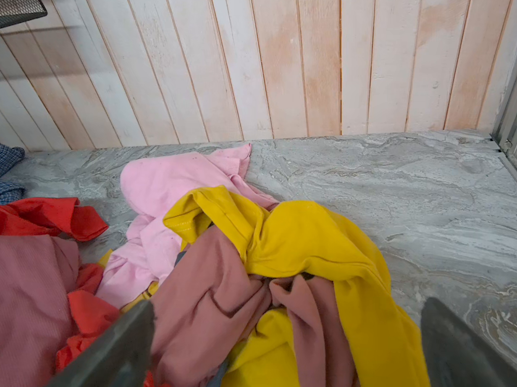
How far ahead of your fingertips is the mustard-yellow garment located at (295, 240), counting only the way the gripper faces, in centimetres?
14.5 centimetres more.
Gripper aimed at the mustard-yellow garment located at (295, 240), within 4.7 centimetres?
no
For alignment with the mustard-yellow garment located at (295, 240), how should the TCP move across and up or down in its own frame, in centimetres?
Shift 1.1 centimetres right and 10.3 centimetres down.
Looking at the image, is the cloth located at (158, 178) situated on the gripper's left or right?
Left, judging by the image.
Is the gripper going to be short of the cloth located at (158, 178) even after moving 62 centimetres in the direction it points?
no
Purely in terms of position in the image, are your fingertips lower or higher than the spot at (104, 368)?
In the image, the fingertips appear higher than the spot at (104, 368).
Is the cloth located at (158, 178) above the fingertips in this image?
Yes.
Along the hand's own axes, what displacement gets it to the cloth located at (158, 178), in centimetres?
Go 16.5 centimetres left, 10.7 centimetres down and 26.0 centimetres forward.
